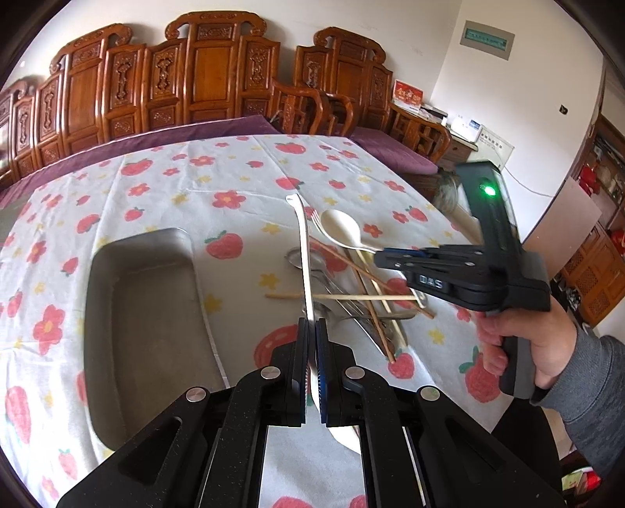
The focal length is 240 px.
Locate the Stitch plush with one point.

Not in this picture.

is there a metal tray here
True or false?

True.

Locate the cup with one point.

Not in the image.

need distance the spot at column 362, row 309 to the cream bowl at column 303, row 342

Not in the image.

